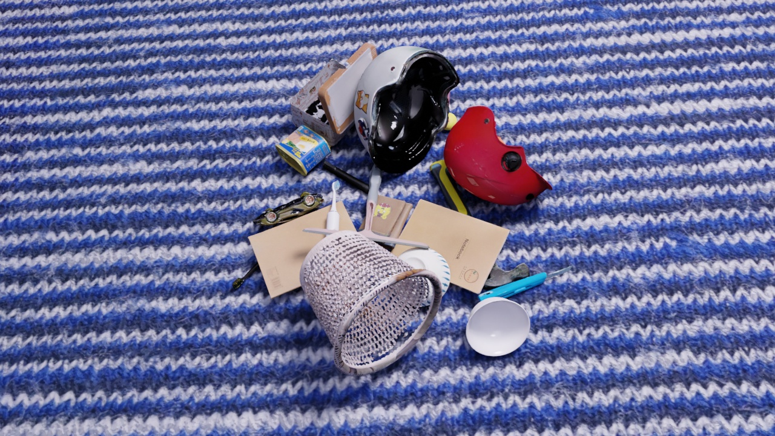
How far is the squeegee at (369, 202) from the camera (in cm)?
116.6
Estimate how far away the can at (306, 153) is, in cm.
126.2
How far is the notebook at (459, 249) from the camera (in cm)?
112.6
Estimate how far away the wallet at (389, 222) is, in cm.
117.7
